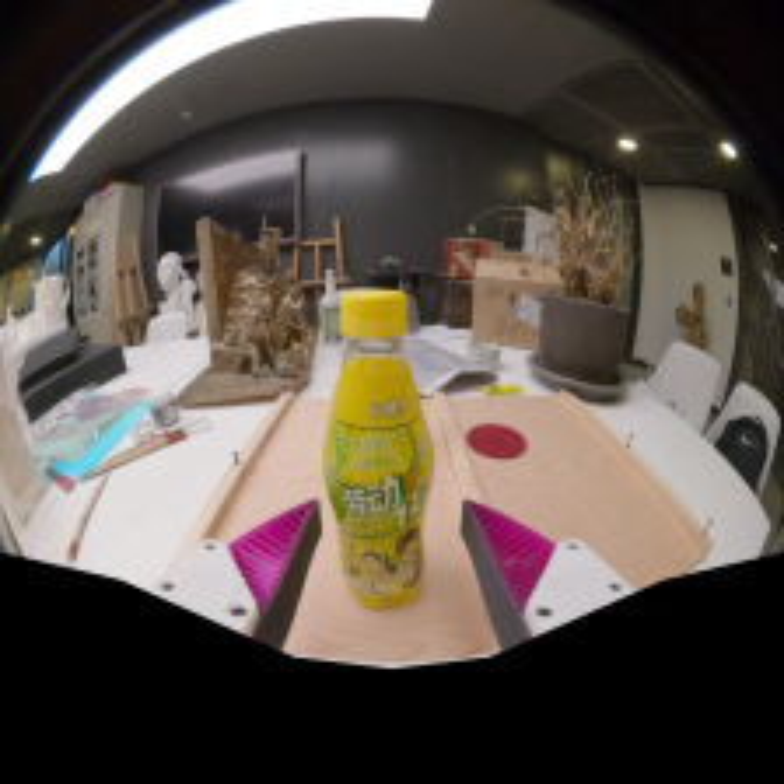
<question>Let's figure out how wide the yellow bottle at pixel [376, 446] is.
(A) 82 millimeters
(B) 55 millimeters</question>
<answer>B</answer>
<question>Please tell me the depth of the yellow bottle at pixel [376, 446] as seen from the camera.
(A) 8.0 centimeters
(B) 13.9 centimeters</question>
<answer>B</answer>
